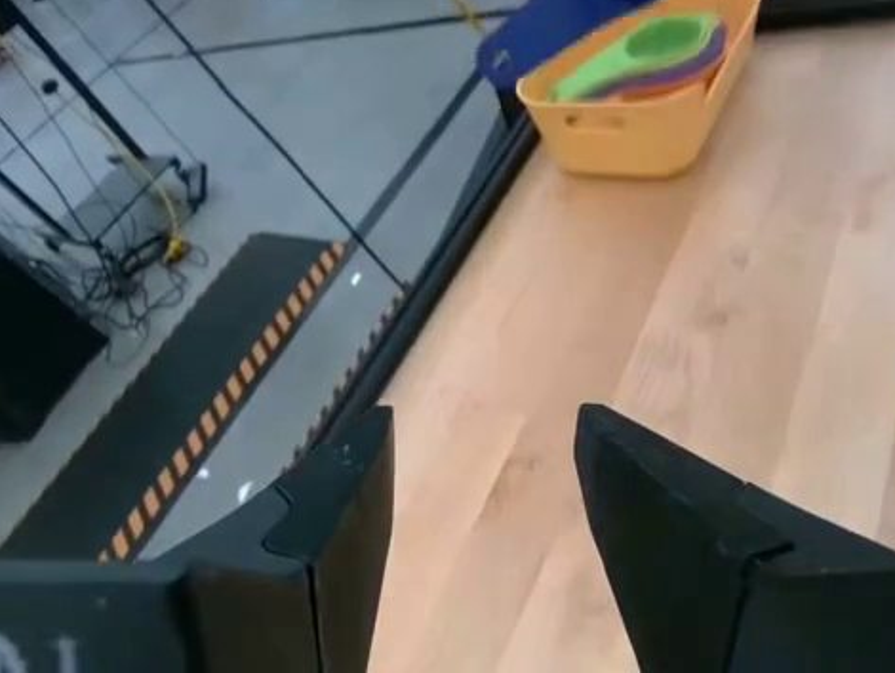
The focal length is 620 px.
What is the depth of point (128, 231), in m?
2.594
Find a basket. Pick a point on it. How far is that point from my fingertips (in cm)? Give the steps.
Where the fingertips would meet: pixel (487, 444), depth ≈ 11.0 cm
Basket: pixel (608, 138), depth ≈ 45.9 cm
Ahead = object depth - fingertip depth = 45.9 - 11.0 = 34.9 cm
Right of the fingertips ≈ 12.3 cm
Down from the fingertips ≈ -16.7 cm
Total distance = √(ahead² + right² + down²) = √(34.9² + 12.3² + (-16.7)²) = 40.6 cm
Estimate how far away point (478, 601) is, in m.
0.332
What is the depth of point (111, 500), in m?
1.695
